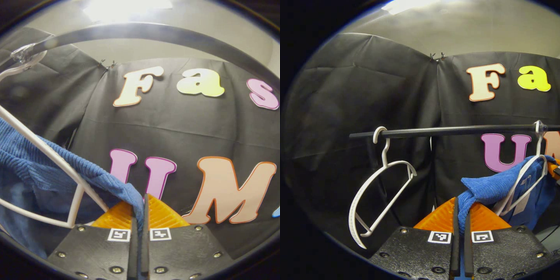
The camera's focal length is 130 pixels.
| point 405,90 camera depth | 25.4 inches |
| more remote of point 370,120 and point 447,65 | point 447,65 |
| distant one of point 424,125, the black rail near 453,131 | point 424,125 |
